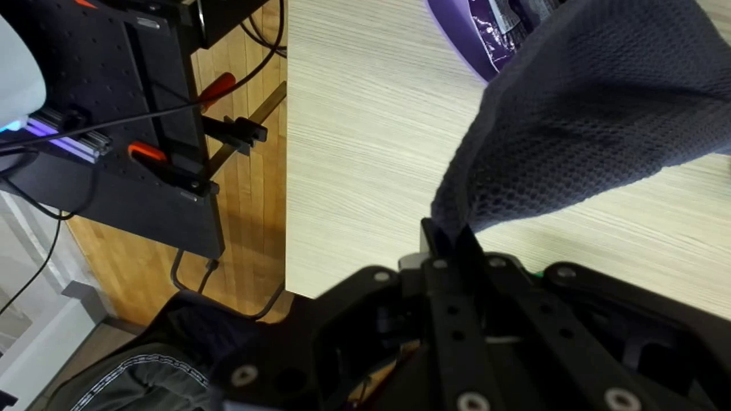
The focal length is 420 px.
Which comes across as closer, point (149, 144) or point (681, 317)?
point (681, 317)

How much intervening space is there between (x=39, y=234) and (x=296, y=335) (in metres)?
3.33

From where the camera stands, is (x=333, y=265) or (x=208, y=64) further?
(x=208, y=64)

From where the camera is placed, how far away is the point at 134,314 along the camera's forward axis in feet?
10.69

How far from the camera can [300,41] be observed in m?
0.45

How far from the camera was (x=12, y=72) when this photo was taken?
0.38 metres

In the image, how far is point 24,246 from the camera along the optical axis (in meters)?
2.86

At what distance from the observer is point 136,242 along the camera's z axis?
2.44 metres

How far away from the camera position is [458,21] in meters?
0.37

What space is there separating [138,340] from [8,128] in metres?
1.24

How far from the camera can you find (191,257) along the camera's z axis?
2348 millimetres

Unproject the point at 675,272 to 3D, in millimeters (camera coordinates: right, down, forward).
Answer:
(389, 91, 529)

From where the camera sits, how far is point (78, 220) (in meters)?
2.46

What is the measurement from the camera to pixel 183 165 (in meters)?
0.50

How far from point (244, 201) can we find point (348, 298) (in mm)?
1861

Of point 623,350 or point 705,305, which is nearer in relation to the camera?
point 623,350

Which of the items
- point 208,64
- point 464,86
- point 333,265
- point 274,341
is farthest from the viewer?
point 208,64

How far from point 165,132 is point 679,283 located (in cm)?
66.3

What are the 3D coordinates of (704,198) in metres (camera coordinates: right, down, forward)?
(0.361, -0.003, 0.449)

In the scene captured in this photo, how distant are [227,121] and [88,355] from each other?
347.4 centimetres

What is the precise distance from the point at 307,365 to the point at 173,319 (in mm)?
1728

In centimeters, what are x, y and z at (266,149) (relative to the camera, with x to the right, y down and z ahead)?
(-40.0, -19.9, 162.9)

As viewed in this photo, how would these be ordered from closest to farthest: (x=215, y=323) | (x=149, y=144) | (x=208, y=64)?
(x=149, y=144)
(x=208, y=64)
(x=215, y=323)
